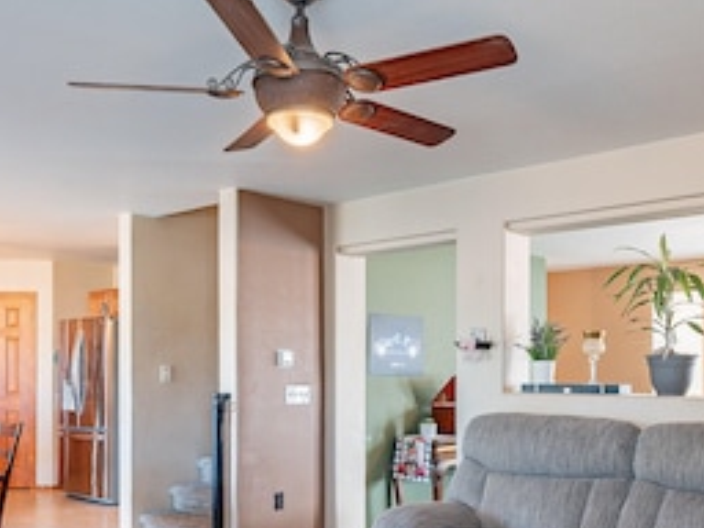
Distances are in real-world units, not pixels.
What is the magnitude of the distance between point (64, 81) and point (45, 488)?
600 centimetres

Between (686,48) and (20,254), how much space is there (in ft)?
22.4

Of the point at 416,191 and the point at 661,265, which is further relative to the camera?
the point at 416,191

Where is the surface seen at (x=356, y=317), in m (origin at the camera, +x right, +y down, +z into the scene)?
(0.04, 0.41, 5.73)

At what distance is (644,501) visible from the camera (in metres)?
3.56

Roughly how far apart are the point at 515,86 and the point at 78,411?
578 cm

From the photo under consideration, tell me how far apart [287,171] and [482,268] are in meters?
1.28

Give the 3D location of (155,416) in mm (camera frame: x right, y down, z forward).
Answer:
(-1523, 1211, 6154)

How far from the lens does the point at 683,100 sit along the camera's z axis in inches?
137

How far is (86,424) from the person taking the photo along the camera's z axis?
752cm

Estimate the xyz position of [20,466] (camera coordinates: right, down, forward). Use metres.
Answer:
(-3.41, 2.11, 8.12)

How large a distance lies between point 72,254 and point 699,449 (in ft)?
21.1

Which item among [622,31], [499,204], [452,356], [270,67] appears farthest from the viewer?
[452,356]

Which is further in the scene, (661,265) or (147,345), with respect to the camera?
(147,345)

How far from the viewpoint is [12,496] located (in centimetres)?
755

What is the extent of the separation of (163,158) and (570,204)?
2234mm

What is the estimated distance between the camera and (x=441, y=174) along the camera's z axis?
486cm

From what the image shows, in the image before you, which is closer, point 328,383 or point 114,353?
point 328,383

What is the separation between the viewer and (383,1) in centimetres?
258

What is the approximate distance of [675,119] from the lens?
148 inches

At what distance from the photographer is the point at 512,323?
468 cm

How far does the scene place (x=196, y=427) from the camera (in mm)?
6440

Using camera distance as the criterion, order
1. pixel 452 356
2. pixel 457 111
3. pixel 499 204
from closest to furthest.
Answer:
pixel 457 111, pixel 499 204, pixel 452 356
